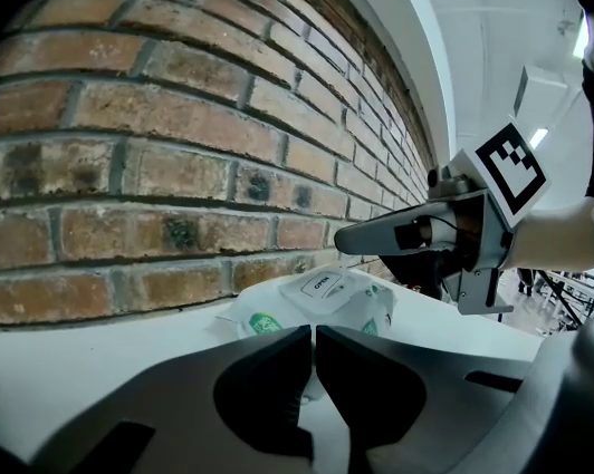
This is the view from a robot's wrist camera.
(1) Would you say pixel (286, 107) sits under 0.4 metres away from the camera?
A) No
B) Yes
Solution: B) Yes
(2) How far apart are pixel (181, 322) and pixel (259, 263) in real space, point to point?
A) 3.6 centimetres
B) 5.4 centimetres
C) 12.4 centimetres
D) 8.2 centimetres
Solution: C) 12.4 centimetres
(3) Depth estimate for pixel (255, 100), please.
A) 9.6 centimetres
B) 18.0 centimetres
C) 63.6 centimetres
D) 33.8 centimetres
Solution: B) 18.0 centimetres
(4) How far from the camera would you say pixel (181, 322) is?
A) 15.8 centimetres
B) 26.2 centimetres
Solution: A) 15.8 centimetres
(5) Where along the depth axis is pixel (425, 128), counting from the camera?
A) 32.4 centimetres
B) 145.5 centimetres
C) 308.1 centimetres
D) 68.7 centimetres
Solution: D) 68.7 centimetres
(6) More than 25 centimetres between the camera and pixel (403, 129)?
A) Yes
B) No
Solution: A) Yes
